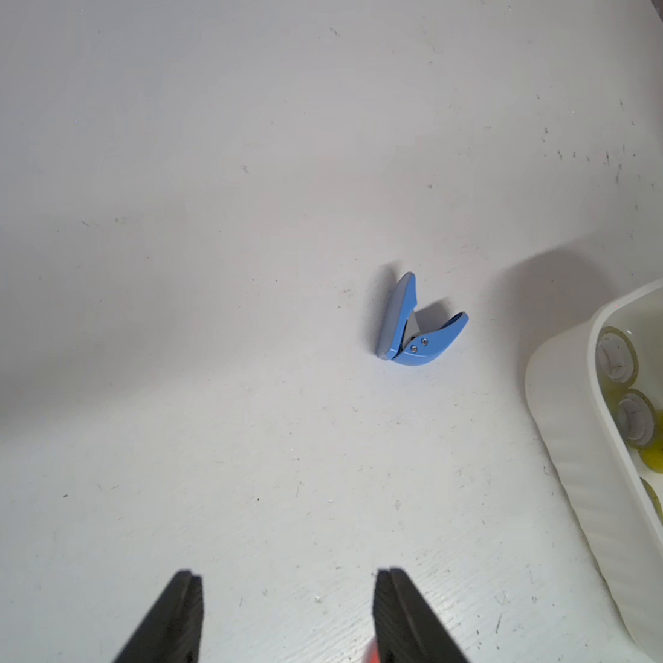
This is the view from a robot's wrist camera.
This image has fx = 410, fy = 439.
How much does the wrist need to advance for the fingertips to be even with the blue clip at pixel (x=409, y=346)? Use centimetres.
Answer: 17.4
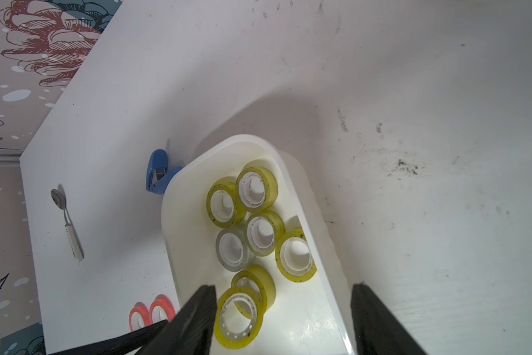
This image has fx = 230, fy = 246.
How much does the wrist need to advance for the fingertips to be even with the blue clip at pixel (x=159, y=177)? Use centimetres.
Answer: 22.5
